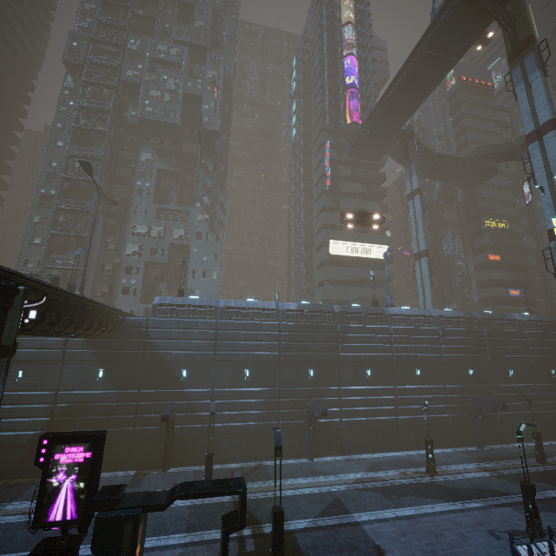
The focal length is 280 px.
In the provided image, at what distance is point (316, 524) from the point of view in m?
15.7

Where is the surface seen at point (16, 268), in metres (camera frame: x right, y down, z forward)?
(-33.22, -1.16, 35.38)

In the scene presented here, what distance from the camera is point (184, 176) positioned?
48312 mm

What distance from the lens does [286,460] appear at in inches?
961

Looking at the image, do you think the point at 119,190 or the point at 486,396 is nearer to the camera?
the point at 486,396

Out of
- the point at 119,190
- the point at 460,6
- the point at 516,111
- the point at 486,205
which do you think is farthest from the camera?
the point at 516,111

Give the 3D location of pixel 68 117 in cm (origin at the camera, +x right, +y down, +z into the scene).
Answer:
(-3146, -2404, 4169)

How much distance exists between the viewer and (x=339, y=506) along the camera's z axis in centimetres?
1739

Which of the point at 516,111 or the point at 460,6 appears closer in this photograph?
the point at 460,6

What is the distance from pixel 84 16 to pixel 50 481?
66576 mm

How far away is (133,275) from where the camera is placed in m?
38.6

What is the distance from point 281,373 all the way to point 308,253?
28422 millimetres

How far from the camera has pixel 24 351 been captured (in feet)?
72.4

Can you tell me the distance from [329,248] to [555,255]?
25115 millimetres

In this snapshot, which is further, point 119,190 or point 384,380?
point 119,190

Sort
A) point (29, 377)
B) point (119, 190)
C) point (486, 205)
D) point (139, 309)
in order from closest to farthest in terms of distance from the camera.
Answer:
point (29, 377) → point (139, 309) → point (119, 190) → point (486, 205)

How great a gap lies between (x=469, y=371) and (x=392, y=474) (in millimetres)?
15646

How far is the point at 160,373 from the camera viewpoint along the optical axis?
2397cm

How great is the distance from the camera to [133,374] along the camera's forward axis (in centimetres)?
2350

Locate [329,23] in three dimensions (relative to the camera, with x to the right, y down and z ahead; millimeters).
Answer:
(9547, -46931, 51344)

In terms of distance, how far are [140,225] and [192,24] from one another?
1658 inches

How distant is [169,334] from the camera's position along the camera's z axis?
24.6 m

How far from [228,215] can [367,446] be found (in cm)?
5803
